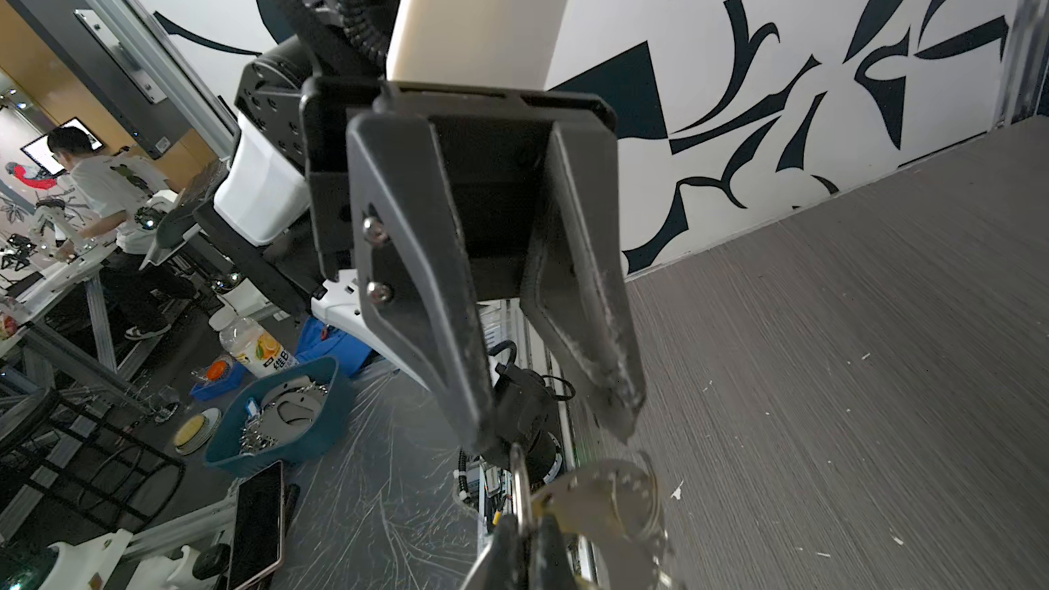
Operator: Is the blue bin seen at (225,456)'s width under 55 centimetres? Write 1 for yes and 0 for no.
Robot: 1
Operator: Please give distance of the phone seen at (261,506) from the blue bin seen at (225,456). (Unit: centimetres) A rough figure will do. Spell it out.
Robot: Sixteen centimetres
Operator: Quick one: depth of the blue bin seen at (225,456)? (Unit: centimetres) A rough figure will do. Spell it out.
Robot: Seventy-six centimetres
